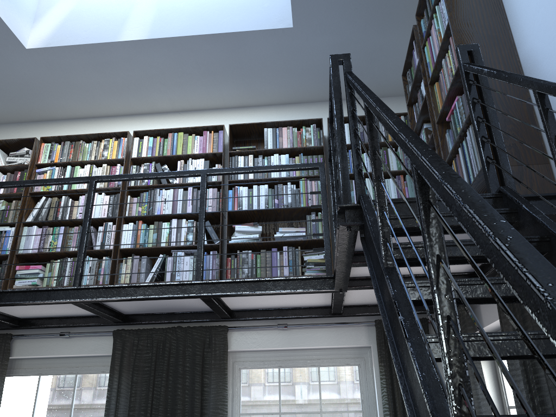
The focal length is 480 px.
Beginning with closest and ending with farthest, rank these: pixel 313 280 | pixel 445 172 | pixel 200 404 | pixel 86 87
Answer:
1. pixel 445 172
2. pixel 313 280
3. pixel 200 404
4. pixel 86 87

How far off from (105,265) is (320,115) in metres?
2.40

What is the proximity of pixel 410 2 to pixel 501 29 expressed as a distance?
1.34 metres

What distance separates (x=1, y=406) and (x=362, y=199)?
374 centimetres

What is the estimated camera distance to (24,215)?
421cm

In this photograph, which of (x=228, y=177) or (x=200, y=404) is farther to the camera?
(x=228, y=177)

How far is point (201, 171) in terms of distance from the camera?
3486 millimetres

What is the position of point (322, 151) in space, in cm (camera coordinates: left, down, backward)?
(-40, -34, -430)

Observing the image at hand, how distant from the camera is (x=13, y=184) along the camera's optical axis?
3578 mm

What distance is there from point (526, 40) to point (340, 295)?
1.86 metres

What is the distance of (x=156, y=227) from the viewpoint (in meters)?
4.07

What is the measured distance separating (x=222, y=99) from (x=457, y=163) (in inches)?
106

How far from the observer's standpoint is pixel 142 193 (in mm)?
4203

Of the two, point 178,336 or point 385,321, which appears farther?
point 178,336

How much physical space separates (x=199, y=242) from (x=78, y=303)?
925 mm

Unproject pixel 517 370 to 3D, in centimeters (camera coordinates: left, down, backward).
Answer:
(-115, 87, -232)

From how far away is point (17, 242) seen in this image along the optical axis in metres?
4.16

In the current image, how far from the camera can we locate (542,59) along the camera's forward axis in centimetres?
215

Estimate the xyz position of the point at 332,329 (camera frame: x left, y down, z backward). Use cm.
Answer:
(-44, 112, -384)

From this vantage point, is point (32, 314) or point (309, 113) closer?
point (32, 314)

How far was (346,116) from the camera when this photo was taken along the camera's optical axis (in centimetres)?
433

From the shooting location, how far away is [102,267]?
12.9ft

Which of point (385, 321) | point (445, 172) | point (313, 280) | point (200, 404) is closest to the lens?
point (445, 172)
